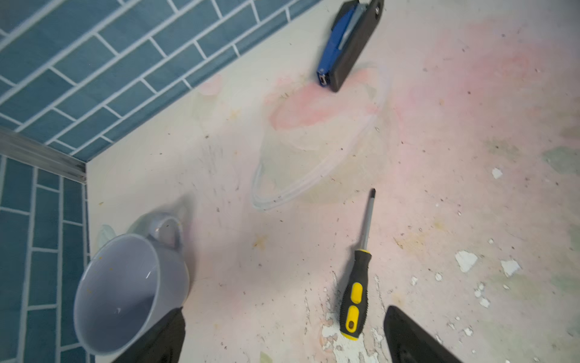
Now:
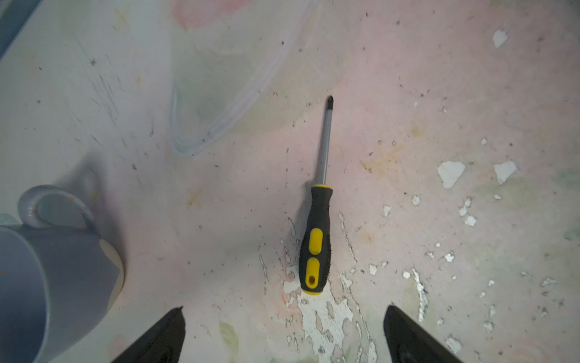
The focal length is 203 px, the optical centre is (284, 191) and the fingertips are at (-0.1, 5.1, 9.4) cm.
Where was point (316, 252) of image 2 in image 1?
[357, 301]
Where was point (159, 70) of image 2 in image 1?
[251, 150]
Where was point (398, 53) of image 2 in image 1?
[423, 170]
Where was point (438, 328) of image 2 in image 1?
out of view
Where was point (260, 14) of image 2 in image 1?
[328, 129]
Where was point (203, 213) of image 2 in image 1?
[264, 254]
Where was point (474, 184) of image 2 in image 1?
[486, 272]
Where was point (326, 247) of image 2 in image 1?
[364, 299]
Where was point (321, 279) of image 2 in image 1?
[359, 325]
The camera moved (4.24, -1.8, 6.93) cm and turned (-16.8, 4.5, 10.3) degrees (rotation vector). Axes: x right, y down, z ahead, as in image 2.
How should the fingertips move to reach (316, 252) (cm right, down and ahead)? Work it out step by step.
In image 1: (357, 301)
Lens distortion: small, but non-square pixels can throw off triangulation
Depth ≈ 16.0 cm
Right of the camera ≈ 2.5 cm
Down from the camera ≈ 4.4 cm
Offset = (right, down, depth) − fingertips = (2.5, 4.4, 16.0) − (-0.1, 5.1, 9.4) = (2.6, -0.7, 6.6) cm
Would the fingertips close on that exact spot? no
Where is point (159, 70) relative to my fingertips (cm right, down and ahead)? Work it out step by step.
In image 1: (251, 150)
Lens distortion: small
Without the rotation = (251, 150) rotated by (16.8, -4.5, -10.3) degrees = (216, 90)
Shift in x = 216 − 159 = 57 px
Pixels from centre = 216 − 284 = -68 px
Depth = (focal length × move right − pixels from centre × move ahead) ÷ shift = (203 × 4.24 − (-68) × 6.93) ÷ 57 = (860.72 − (-471.24)) ÷ 57 = 1331.96 ÷ 57 = 23.4 cm
Right of the camera ≈ -14.5 cm
Down from the camera ≈ -13.2 cm
Offset = (right, down, depth) − fingertips = (-14.5, -13.2, 23.4) − (-0.1, 5.1, 9.4) = (-14.4, -18.3, 14.0) cm
Would the fingertips close on that exact spot? no
